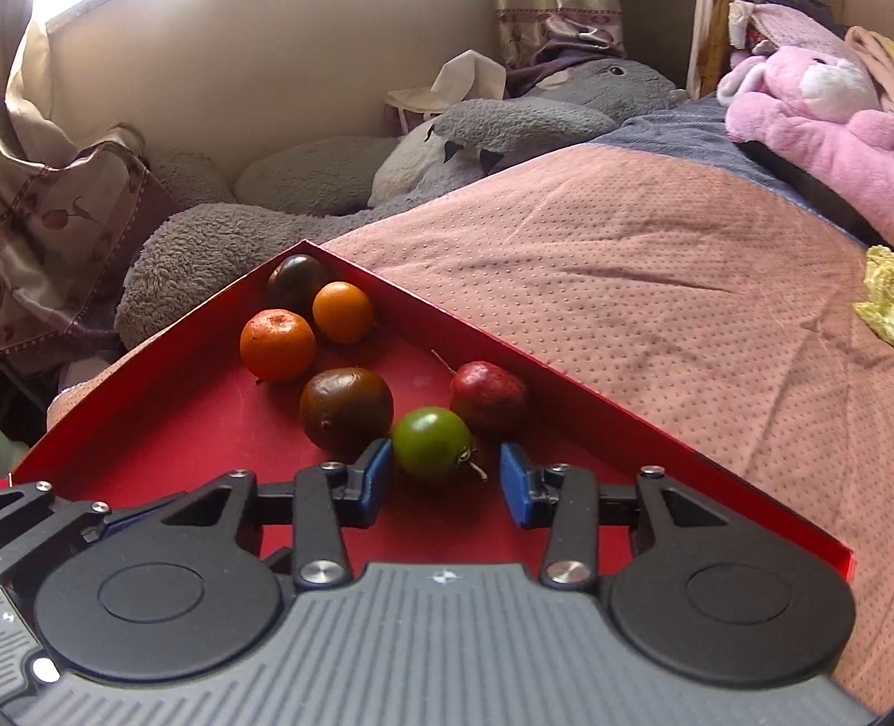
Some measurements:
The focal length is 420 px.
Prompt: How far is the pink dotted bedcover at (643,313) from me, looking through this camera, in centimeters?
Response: 22.5 cm.

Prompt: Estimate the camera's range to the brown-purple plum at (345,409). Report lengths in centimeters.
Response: 16.1 cm.

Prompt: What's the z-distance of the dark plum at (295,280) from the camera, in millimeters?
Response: 220 mm.

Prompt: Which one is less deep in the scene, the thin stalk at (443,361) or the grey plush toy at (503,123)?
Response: The thin stalk.

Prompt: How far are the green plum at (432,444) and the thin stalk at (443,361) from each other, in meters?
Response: 0.064 m.

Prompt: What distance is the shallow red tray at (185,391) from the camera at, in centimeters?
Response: 20.7 cm.

